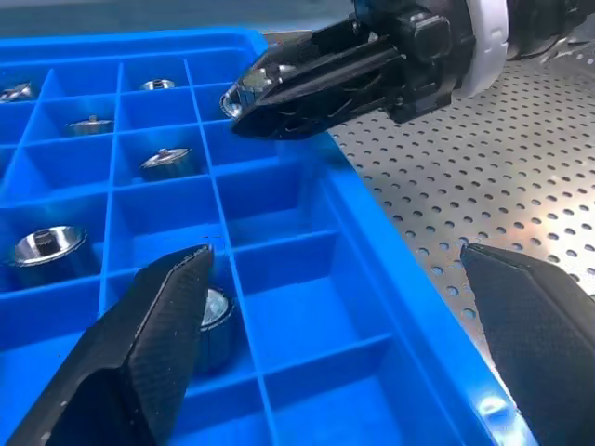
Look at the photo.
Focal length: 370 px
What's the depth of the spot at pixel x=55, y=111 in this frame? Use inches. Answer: 9.7 in
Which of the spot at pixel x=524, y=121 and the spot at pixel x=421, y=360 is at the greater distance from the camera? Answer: the spot at pixel x=524, y=121
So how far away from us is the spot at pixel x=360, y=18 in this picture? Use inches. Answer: 6.6 in
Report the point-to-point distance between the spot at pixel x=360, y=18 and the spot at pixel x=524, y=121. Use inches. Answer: 10.7 in
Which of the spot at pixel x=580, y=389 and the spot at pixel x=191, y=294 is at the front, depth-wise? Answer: the spot at pixel x=580, y=389
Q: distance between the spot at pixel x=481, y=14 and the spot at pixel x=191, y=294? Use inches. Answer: 5.7 in
